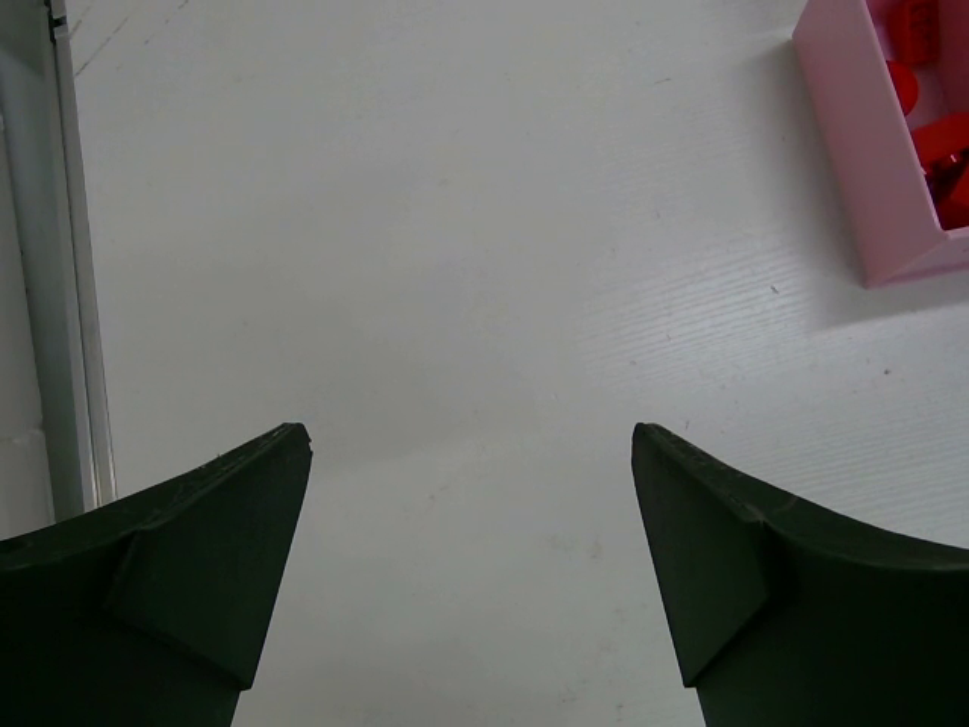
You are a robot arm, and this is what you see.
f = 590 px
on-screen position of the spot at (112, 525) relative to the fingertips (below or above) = below
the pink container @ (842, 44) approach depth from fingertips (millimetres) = 243
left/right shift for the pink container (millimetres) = right: 191
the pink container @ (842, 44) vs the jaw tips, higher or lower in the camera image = higher
